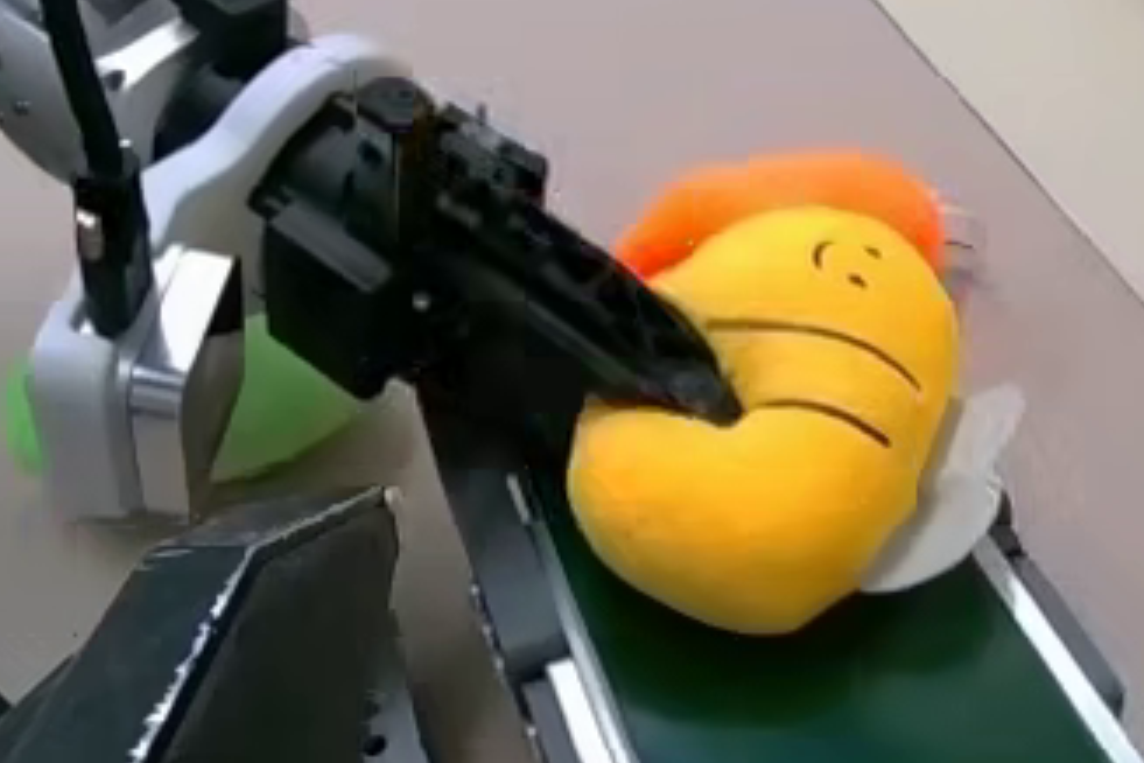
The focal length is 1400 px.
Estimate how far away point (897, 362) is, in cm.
27.5
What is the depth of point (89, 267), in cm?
24.7
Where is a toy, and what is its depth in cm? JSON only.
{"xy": [855, 484], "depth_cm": 25.9}
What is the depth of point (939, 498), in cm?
28.1
